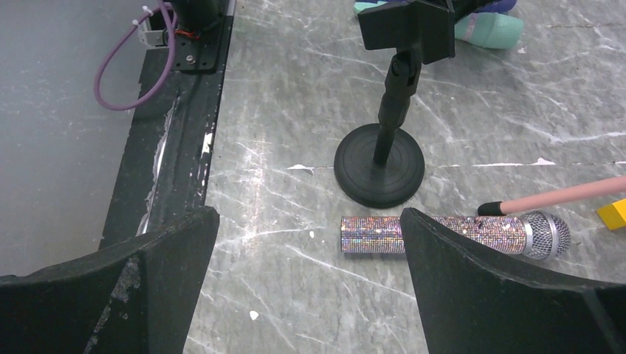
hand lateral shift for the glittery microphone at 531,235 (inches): right 9
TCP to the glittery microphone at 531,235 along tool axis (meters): 0.08
